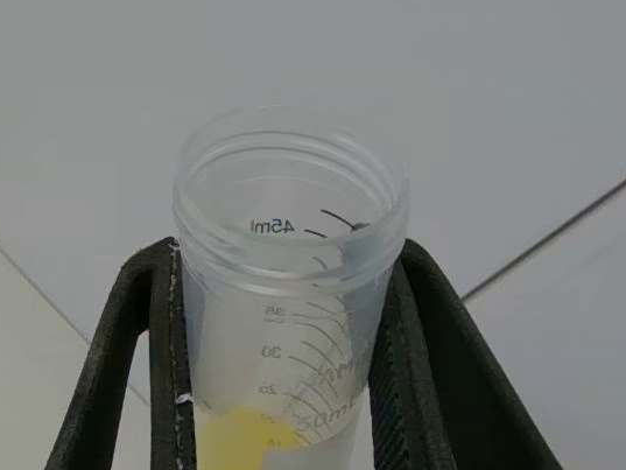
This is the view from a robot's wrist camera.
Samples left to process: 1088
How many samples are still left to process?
There are 1088 samples left to process.
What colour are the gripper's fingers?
The gripper's fingers are black.
Using depth, how far is the tube at column 276, row 353 from the point at column 136, row 46? Use inches. No need to be exact.
From the tube at column 276, row 353 to the point at column 136, row 46 it is 14 inches.
From this vantage point, how far off is the tube at column 276, row 353? Use inches. No need to be exact.
The tube at column 276, row 353 appears at a camera distance of 4 inches.
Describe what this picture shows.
A gripper with two dark fingers holds an open, clear plastic container with measurement markings and something yellow showing near its lower part, against a pale surface with thin dark lines.
how far away is the point at column 271, row 299 from the camera in this shot
Use inches. No need to be exact.
The range from the camera to the point at column 271, row 299 is 4 inches.
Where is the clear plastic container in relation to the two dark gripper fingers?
Between the two fingers
Could you estimate how far the point at column 138, row 448 is from the camera? Use inches. No need to be exact.
The image puts the point at column 138, row 448 at a depth of 19 inches.
